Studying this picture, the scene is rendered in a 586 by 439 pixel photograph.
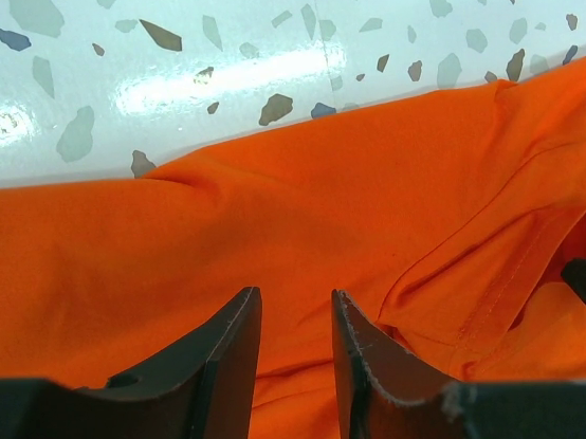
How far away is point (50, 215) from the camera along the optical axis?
16.9cm

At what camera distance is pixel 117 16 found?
0.172 meters

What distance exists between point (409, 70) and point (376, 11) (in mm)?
35

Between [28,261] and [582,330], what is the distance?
33.3 centimetres

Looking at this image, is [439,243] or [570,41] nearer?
[439,243]

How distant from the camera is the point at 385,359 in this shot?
8.2cm

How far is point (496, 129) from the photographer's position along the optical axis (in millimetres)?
227

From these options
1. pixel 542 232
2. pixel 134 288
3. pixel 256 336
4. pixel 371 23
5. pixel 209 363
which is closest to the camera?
pixel 209 363

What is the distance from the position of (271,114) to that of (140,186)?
0.069 meters

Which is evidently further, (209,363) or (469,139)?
(469,139)

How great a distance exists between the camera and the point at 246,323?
0.374ft

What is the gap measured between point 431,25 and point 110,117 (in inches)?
6.57

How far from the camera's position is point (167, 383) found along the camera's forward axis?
0.070m

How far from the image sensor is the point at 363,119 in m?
0.205

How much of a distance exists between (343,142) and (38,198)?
0.437 ft

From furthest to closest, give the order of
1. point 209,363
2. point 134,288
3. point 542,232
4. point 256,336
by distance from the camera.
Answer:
1. point 542,232
2. point 134,288
3. point 256,336
4. point 209,363

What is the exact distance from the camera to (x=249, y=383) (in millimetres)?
117

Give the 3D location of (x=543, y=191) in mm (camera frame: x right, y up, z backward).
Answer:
(151, 17, -239)

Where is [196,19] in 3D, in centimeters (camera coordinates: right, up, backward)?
(-4.2, 8.6, -18.2)

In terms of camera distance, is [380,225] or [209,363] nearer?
[209,363]

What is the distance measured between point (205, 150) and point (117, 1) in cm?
6.8

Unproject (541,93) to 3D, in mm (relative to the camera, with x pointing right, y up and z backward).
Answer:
(142, 72, -227)

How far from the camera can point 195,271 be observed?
0.624 feet
